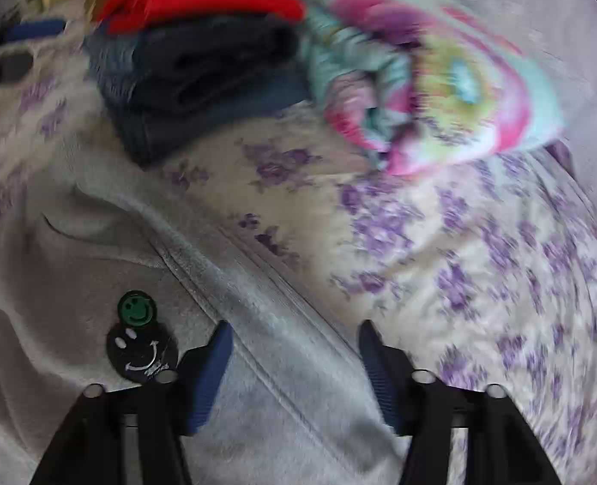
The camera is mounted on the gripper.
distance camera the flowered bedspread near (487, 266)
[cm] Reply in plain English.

Looking through the camera, the flowered bedspread near (487, 266) is about 20 centimetres away.

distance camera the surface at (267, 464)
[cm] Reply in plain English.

Looking through the camera, the surface at (267, 464) is about 12 centimetres away.

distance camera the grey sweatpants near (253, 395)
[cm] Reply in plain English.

Looking through the camera, the grey sweatpants near (253, 395) is about 13 centimetres away.

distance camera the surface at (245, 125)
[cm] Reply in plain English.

Looking through the camera, the surface at (245, 125) is about 18 centimetres away.

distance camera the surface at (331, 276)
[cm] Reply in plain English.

Looking through the camera, the surface at (331, 276) is about 16 centimetres away.

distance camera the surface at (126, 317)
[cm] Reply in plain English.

Looking through the camera, the surface at (126, 317) is about 12 centimetres away.

